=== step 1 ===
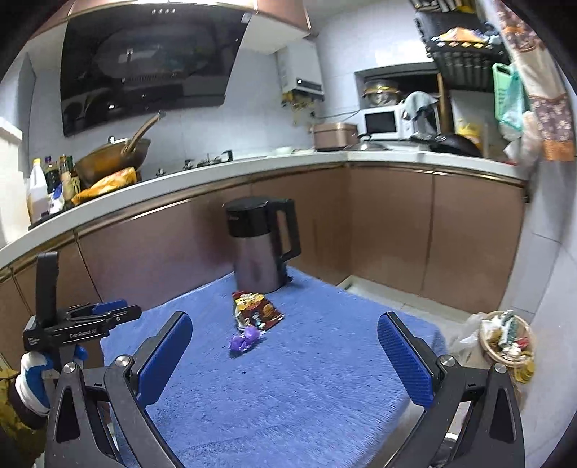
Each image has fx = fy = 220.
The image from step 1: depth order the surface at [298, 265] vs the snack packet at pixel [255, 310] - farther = the surface at [298, 265]
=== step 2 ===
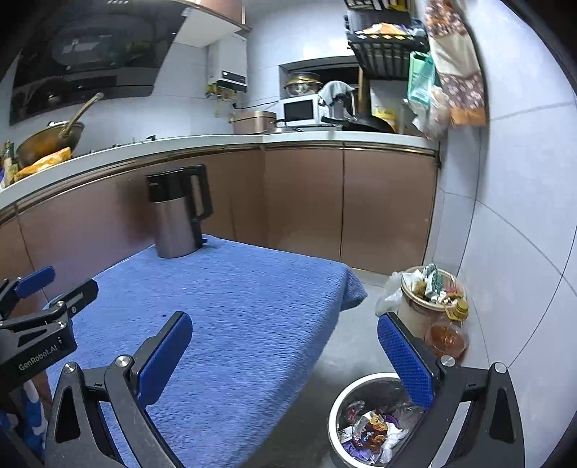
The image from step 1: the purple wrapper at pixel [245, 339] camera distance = 402mm
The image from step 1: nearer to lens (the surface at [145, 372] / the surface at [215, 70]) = the surface at [145, 372]
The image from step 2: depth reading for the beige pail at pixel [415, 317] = 659mm
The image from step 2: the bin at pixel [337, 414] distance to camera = 353mm
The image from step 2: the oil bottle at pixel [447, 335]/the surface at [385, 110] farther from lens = the surface at [385, 110]
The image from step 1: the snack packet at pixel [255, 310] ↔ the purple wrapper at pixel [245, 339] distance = 72mm
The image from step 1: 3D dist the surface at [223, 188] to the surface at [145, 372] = 640mm
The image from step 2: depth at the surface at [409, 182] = 867mm
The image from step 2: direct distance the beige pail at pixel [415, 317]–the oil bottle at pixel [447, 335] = 147mm
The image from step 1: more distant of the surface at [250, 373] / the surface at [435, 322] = the surface at [435, 322]
